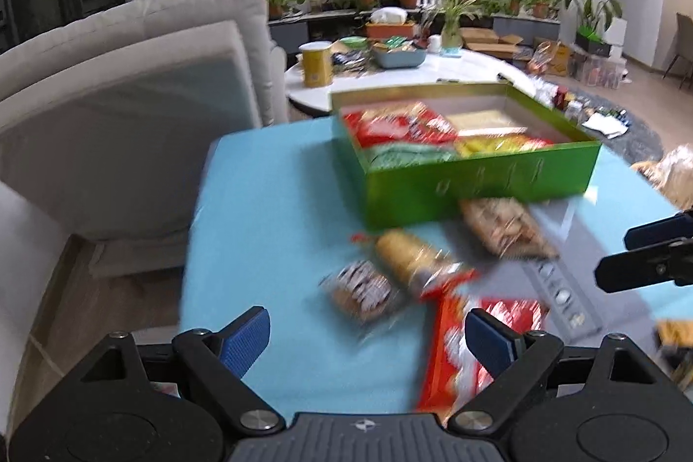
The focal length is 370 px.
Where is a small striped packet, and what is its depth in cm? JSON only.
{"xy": [363, 291], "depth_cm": 25.7}
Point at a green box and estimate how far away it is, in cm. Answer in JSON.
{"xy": [468, 188], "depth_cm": 33.2}
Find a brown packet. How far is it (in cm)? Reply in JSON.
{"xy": [504, 226], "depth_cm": 32.0}
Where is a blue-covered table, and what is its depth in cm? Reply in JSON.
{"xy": [277, 203], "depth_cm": 37.7}
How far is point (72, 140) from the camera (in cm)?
42.3
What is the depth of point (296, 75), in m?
1.03
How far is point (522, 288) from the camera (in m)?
0.28
